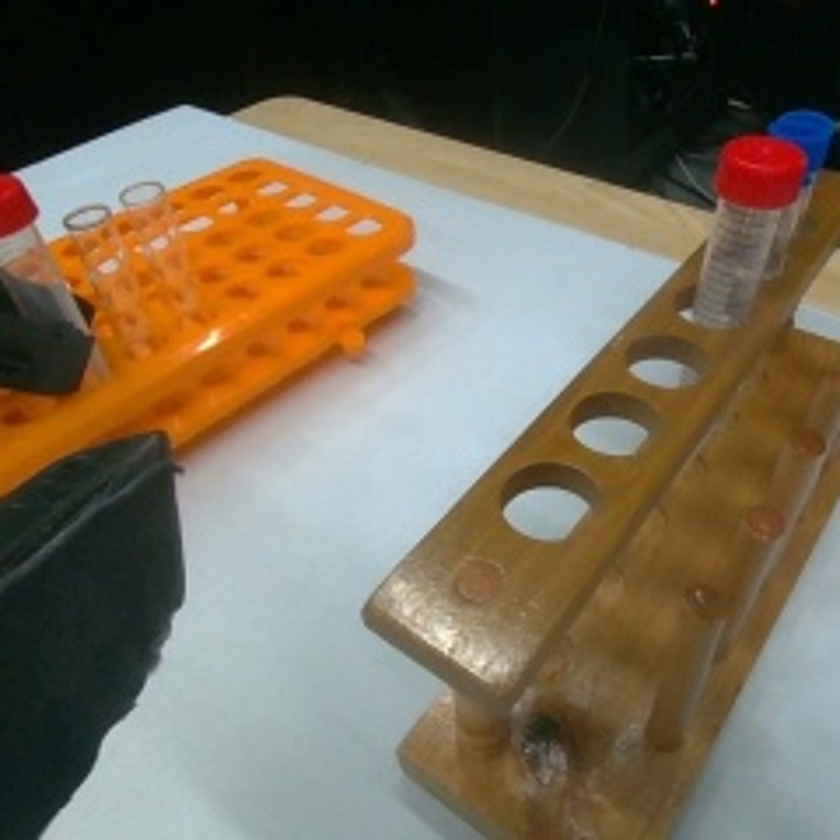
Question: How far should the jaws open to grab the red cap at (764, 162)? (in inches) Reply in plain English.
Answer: The red cap at (764, 162): about 0.8 inches.

